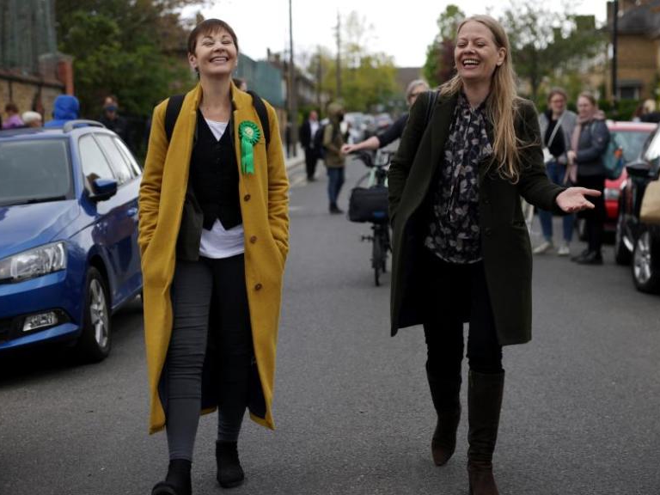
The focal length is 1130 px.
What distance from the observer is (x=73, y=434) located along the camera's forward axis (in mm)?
5731

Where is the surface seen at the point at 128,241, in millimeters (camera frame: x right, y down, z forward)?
(-1516, -49, 8555)

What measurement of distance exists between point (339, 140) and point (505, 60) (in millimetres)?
15667

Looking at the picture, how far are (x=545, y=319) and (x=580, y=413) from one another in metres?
3.00

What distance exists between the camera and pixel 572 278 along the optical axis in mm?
11261

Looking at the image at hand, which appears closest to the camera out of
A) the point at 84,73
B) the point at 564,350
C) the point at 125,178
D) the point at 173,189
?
the point at 173,189

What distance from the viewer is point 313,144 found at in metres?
28.7

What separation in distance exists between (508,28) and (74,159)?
49023mm

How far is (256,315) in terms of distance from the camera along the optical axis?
4599mm

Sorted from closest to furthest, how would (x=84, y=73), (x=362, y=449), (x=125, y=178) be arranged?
1. (x=362, y=449)
2. (x=125, y=178)
3. (x=84, y=73)

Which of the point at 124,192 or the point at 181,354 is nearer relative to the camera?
the point at 181,354

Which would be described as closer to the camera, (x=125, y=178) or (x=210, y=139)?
(x=210, y=139)

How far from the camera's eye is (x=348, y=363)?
725 centimetres

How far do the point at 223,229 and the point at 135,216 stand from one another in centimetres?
443

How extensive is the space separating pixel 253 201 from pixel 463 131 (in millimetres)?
877

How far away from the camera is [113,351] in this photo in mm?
7969

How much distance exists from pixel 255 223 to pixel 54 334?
2848 mm

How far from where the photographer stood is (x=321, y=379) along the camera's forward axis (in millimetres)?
6783

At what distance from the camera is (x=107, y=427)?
5827 millimetres

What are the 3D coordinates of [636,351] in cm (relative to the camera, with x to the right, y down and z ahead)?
(206, 70, 761)

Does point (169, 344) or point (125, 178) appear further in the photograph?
point (125, 178)

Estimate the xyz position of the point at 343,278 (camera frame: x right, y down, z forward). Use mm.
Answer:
(134, 307, 11390)

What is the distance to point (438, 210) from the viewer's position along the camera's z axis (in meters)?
4.50
